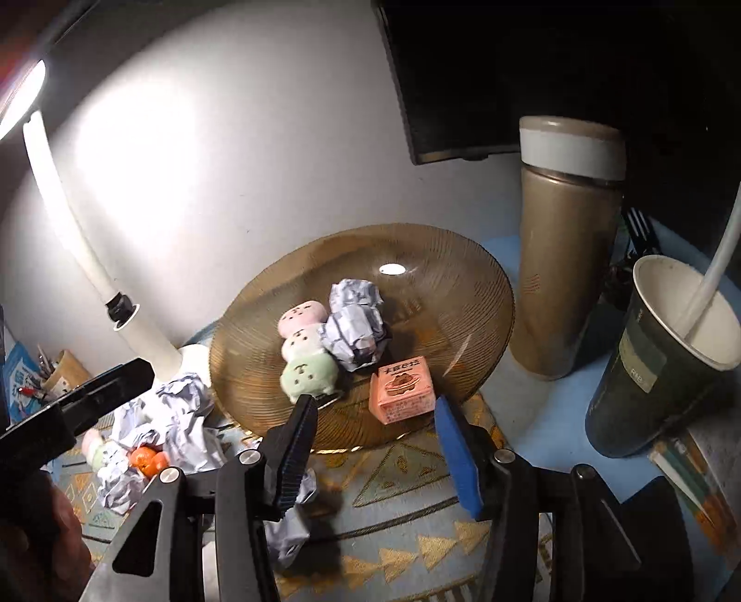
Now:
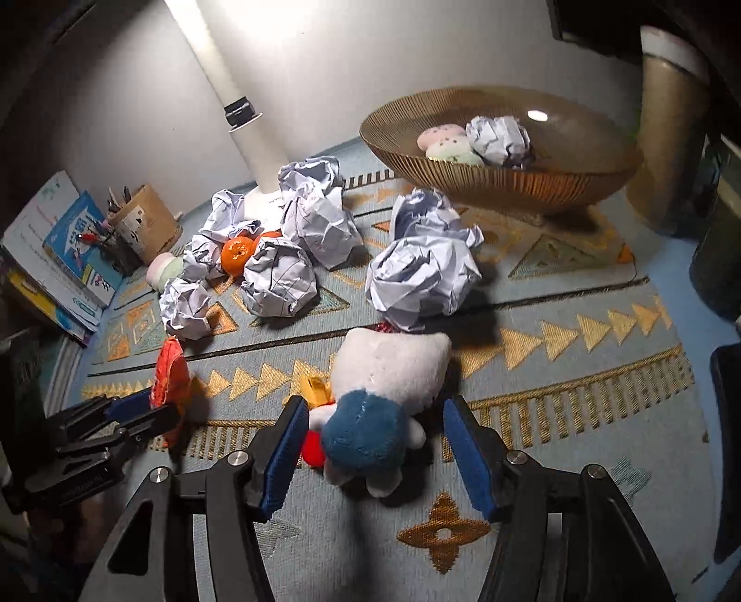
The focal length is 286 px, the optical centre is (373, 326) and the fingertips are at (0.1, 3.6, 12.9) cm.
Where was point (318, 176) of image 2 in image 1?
[186, 396]
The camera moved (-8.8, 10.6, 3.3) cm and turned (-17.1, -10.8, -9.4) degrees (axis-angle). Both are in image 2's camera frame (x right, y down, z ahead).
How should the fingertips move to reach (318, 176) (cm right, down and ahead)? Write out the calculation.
Match in image 1: (186, 396)
Lens distortion: too large to triangulate
Depth ≈ 23.5 cm
Right of the camera ≈ -5.1 cm
Down from the camera ≈ -13.8 cm
Offset = (right, down, depth) − fingertips = (-5.1, -13.8, 23.5) − (0.1, 3.6, 12.9) = (-5.2, -17.4, 10.6) cm
Between the fingers? no
